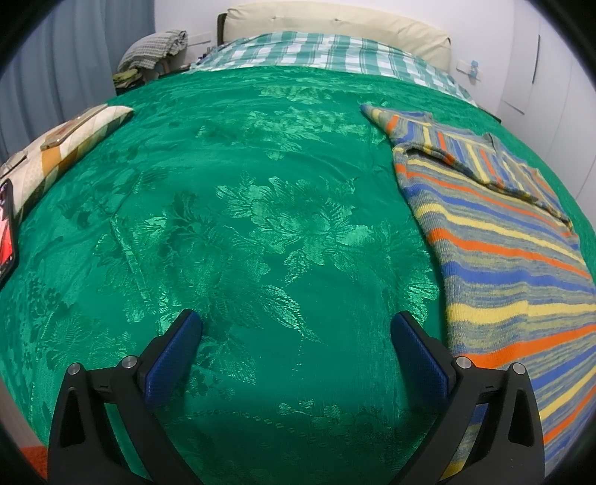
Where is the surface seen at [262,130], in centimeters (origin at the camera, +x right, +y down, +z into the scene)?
(-3.6, -13.0, 23.1)

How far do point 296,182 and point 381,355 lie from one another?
0.428ft

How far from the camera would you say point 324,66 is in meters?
0.845

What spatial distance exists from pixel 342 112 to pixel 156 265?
12.10 inches

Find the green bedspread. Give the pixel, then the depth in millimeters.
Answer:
(260, 223), 141 millimeters

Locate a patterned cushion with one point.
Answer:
[63,146]

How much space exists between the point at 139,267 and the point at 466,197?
0.269 m

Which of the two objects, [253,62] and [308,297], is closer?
[308,297]

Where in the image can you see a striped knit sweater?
[499, 238]

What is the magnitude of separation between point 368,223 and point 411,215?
0.127 feet

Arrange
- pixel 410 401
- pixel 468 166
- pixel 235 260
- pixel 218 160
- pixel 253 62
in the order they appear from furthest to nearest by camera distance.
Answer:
1. pixel 253 62
2. pixel 468 166
3. pixel 218 160
4. pixel 235 260
5. pixel 410 401

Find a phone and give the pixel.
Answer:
(7, 231)

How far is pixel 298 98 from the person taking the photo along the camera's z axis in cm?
32.0

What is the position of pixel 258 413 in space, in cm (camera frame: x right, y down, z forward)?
(-1.5, 6.8, 7.5)

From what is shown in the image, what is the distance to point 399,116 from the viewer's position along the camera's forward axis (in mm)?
299

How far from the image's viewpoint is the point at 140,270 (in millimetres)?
114

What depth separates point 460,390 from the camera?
4.7 centimetres

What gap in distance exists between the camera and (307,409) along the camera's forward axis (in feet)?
0.253

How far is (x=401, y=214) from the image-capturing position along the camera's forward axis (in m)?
0.153

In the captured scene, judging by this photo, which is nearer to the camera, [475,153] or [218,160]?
[218,160]

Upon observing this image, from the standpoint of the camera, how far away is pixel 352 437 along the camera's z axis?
6.8cm
